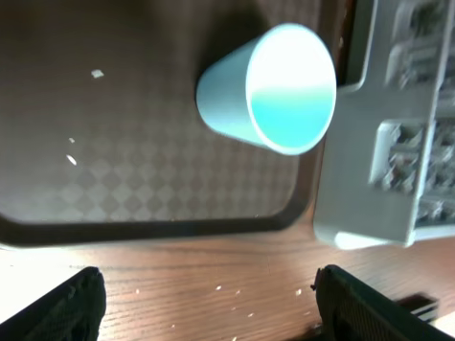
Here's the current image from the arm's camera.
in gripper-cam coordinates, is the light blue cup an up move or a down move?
Up

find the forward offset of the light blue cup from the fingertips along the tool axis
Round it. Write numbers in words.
Nineteen centimetres

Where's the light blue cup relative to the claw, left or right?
Right

